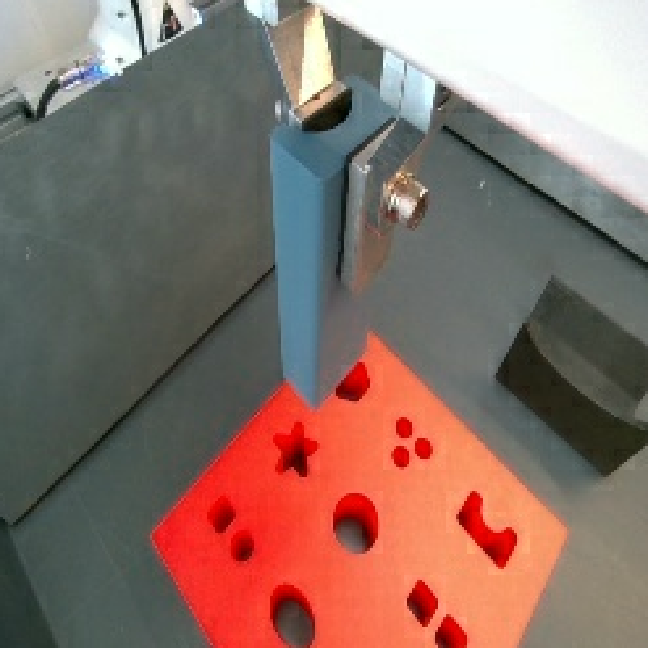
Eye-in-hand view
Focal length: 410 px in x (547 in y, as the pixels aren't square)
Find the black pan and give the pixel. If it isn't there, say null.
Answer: null
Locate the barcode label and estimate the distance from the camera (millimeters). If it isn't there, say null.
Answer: null
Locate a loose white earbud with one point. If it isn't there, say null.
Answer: null
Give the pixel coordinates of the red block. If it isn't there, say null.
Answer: (250, 526)
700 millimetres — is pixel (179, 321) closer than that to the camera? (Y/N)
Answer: Y
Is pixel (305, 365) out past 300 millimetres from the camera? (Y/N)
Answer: N
